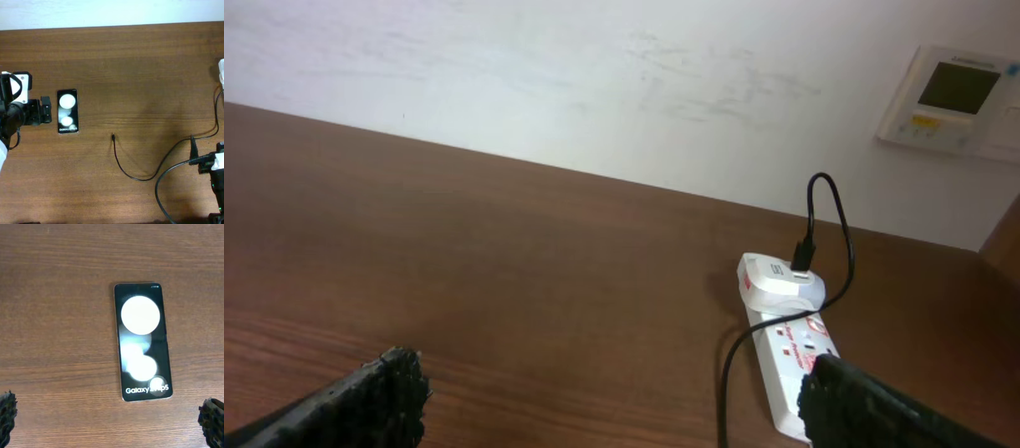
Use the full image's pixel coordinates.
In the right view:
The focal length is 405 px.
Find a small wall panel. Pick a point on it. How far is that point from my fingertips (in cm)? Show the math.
Where the fingertips would meet: pixel (617, 370), depth ≈ 9.5 cm
Small wall panel: pixel (953, 96), depth ≈ 51.8 cm
Forward = object depth - fingertip depth = 51.8 - 9.5 = 42.3 cm
Right of the fingertips ≈ 43.5 cm
Down from the fingertips ≈ -19.8 cm
Straight-line distance = √(forward² + right² + down²) = √(42.3² + 43.5² + (-19.8)²) = 63.8 cm
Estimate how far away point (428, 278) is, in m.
0.361
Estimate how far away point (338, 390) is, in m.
0.070
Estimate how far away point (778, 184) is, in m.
0.609
